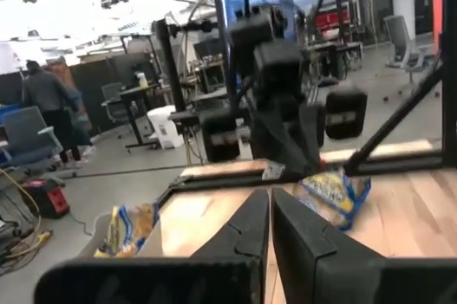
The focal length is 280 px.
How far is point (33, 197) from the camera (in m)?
2.86
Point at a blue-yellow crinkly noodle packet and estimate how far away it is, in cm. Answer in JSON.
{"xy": [342, 191], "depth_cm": 55.0}
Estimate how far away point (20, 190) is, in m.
2.91
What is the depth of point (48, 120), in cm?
395.7
